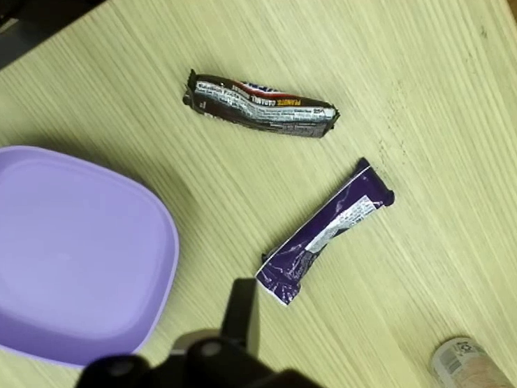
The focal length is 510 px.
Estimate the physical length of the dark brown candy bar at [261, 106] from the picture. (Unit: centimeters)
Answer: ~12.2 centimeters
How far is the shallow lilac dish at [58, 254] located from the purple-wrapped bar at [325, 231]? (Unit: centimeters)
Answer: ~23.9 centimeters
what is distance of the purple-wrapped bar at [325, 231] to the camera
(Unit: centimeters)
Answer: ~44.7 centimeters
